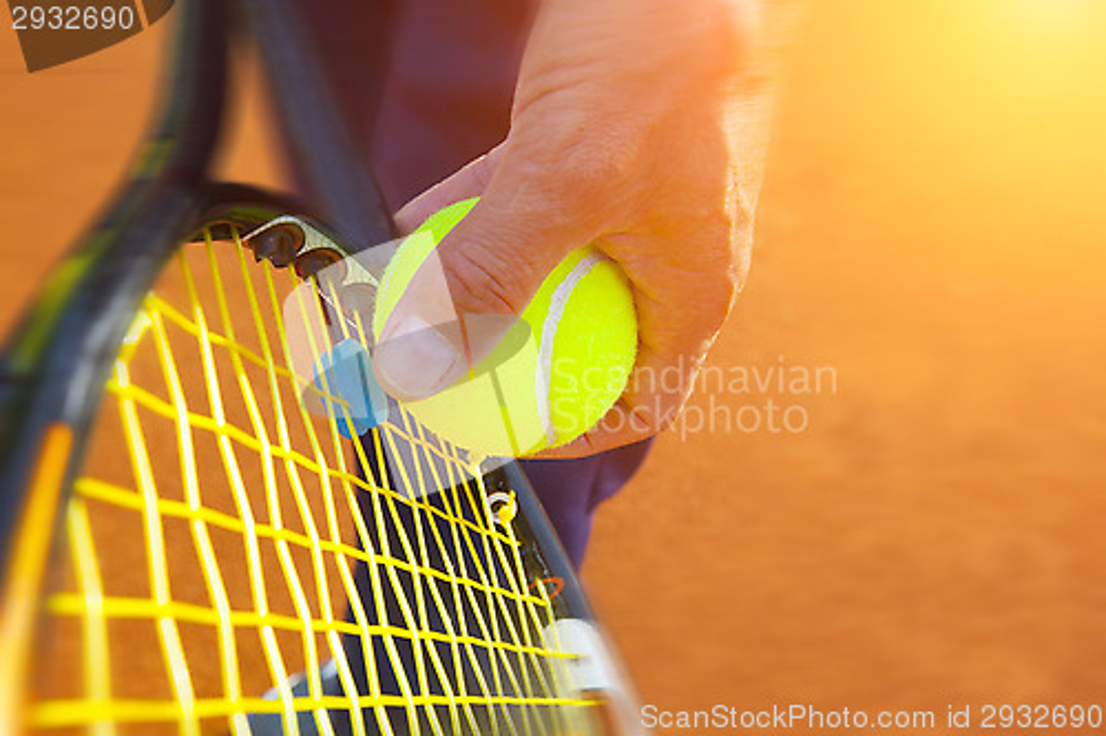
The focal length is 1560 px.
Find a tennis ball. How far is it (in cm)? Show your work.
Pixel: (531, 354)
Opposite edges: (374, 330), (631, 368)
Apparent size = √((631 - 374)² + (368 - 330)²) = 260 px
Actual size ≈ 6.6 cm
Distance = focal length · actual size / apparent size = 1560 · 6.6 / 260 = 39.6 cm
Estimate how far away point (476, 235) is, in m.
0.37
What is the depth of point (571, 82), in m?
0.37
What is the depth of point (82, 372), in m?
0.24
